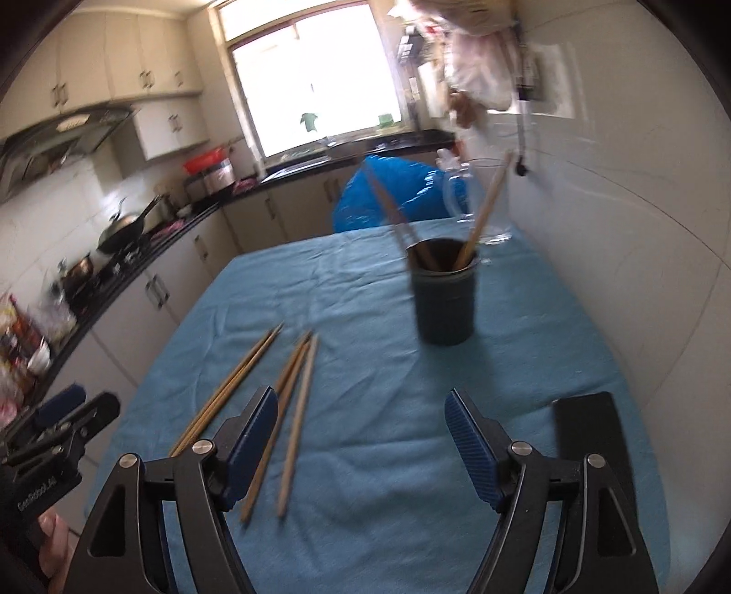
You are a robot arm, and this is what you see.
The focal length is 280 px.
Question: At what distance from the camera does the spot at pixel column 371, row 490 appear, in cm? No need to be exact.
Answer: 20

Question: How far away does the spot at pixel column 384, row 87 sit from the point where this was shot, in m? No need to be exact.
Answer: 1.48

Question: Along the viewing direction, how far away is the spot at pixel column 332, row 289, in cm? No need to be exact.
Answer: 46

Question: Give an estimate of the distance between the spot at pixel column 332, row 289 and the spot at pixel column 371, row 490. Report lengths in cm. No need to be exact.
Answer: 32

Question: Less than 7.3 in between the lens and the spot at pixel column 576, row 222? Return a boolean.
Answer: False

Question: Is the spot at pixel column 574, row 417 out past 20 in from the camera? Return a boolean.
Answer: False

